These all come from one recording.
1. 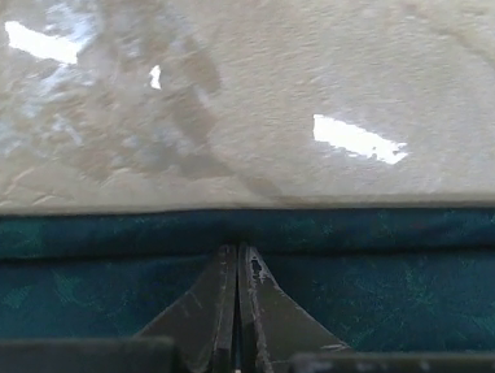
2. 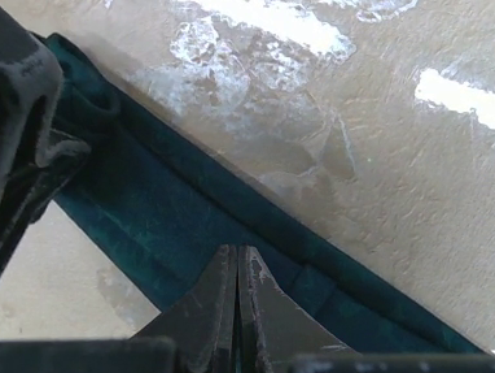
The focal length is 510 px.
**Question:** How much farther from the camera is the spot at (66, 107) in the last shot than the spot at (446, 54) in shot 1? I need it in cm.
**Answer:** 4.0

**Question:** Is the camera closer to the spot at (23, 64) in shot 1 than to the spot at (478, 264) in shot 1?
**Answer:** yes

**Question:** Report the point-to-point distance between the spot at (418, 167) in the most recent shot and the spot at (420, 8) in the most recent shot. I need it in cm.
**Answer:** 5.3

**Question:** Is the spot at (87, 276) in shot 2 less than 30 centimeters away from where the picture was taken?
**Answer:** yes

